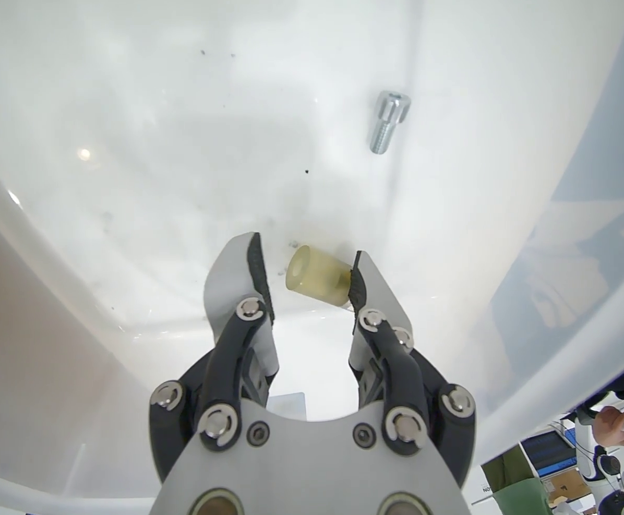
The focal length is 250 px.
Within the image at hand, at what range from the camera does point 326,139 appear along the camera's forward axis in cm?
10.4

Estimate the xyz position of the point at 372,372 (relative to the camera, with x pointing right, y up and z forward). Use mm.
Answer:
(20, -38, 82)

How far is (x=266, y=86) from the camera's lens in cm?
9.0

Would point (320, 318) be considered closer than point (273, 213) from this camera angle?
No

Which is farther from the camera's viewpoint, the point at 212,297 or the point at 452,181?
the point at 452,181

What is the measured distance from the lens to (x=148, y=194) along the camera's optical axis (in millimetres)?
110

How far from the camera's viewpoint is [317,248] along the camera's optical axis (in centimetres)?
13.8

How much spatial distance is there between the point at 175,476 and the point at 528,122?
17.6cm

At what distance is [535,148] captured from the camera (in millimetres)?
115

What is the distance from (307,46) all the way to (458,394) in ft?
0.403

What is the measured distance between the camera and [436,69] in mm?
92

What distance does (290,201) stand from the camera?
120mm

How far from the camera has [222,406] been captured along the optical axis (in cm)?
6.1

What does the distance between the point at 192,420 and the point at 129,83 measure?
4.52 inches

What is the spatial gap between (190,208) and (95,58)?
62mm

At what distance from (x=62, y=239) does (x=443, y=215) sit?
0.197 metres

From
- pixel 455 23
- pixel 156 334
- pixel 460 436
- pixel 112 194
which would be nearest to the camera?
pixel 460 436

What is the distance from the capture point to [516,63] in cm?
9.2

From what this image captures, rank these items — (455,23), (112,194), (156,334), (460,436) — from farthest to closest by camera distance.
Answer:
1. (156,334)
2. (112,194)
3. (455,23)
4. (460,436)

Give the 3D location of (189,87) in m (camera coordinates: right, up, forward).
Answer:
(-0.044, 0.062, 0.088)

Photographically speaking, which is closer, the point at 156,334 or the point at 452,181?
the point at 452,181

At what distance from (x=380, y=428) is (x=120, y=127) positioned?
13.5 cm

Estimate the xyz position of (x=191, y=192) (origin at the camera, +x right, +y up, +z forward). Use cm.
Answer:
(-5.5, 3.0, 11.2)
